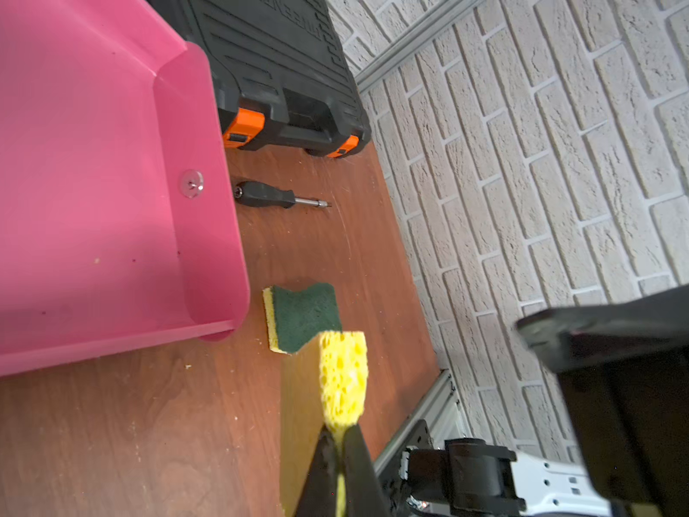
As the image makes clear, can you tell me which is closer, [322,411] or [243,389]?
[322,411]

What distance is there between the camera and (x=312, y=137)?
0.41 m

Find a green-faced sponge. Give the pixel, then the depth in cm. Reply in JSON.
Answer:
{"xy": [304, 314], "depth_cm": 33.6}

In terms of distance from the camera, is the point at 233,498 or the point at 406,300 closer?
the point at 233,498

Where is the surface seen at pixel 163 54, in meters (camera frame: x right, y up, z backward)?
(-0.144, 0.152, -0.235)

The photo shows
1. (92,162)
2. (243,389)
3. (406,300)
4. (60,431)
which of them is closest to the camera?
(60,431)

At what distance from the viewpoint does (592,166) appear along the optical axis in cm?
53.6

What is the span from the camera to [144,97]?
238 mm

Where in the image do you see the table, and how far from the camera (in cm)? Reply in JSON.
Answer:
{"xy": [113, 425], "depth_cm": 19.3}

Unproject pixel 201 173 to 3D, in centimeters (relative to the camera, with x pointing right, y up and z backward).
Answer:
(-10.7, 5.9, -21.9)

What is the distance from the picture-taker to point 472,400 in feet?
2.21

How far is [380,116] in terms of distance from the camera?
768 millimetres

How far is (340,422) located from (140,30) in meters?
0.28

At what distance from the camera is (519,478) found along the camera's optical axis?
1.128 ft

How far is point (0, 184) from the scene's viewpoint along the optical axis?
6.24 inches

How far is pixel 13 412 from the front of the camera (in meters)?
0.16

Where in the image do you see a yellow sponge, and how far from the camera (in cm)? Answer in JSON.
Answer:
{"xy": [342, 376], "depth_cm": 9.6}

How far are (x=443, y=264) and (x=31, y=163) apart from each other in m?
0.68

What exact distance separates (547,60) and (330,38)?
0.42 metres

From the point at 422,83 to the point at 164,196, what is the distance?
2.205ft
